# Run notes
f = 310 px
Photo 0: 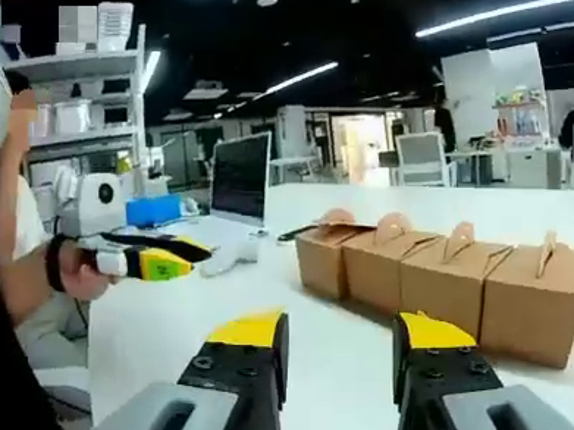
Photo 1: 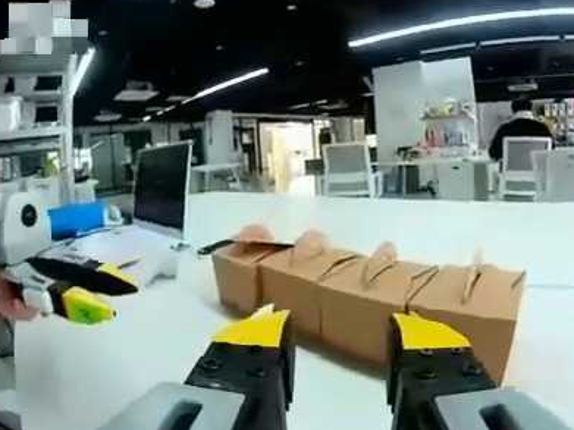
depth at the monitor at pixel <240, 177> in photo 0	2.9 ft.
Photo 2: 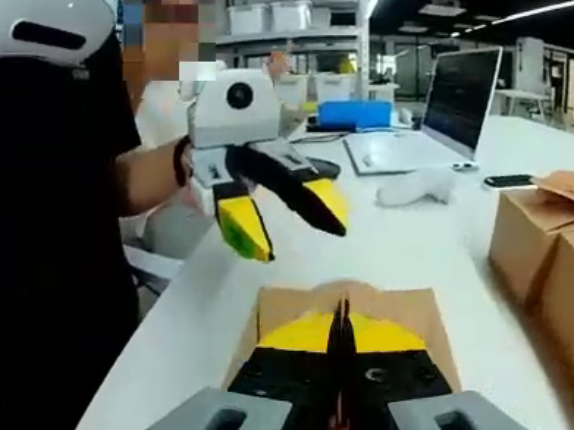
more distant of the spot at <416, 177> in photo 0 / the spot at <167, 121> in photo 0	The spot at <167, 121> in photo 0.
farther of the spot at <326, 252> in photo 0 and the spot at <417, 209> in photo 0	The spot at <417, 209> in photo 0.
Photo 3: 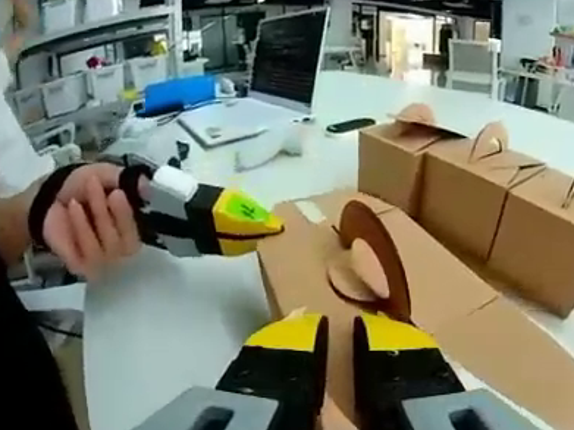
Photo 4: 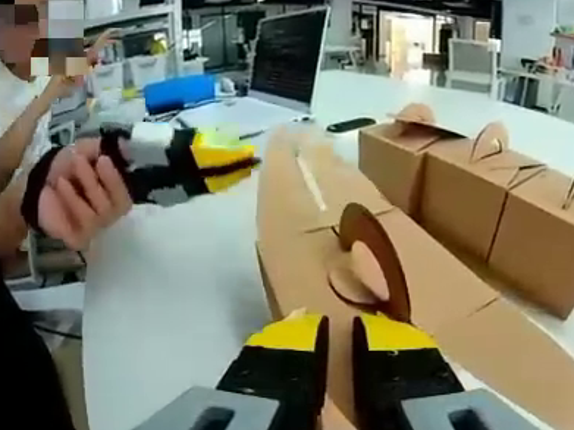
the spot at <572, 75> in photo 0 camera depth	10.6 ft.
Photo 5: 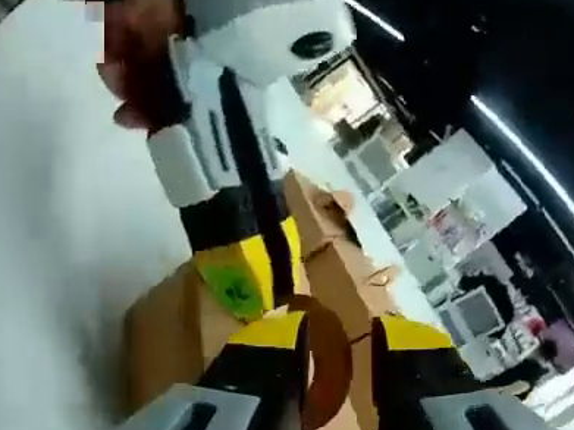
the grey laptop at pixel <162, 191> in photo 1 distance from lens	2.7 ft.
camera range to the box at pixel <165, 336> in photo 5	0.5 ft.
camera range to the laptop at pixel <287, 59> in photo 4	2.3 ft.
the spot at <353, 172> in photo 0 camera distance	16.6 ft.
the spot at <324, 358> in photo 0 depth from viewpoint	1.0 ft.
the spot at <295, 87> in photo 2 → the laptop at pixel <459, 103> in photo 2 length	5.4 ft.
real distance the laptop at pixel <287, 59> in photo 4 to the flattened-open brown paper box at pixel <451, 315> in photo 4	2.4 ft.
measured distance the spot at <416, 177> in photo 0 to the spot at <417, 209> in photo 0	6.5 ft.
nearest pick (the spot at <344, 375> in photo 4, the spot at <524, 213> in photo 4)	The spot at <344, 375> in photo 4.
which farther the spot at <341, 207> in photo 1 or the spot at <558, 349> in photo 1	The spot at <341, 207> in photo 1.
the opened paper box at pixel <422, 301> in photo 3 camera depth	0.4 ft.
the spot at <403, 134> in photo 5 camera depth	16.7 ft.
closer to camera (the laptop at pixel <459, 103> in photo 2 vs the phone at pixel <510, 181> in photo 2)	The phone.
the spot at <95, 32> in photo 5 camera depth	0.9 ft.
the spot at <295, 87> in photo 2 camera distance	6.8 ft.
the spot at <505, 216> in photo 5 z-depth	10.6 ft.
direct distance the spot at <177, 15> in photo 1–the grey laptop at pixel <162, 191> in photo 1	10.3 ft.
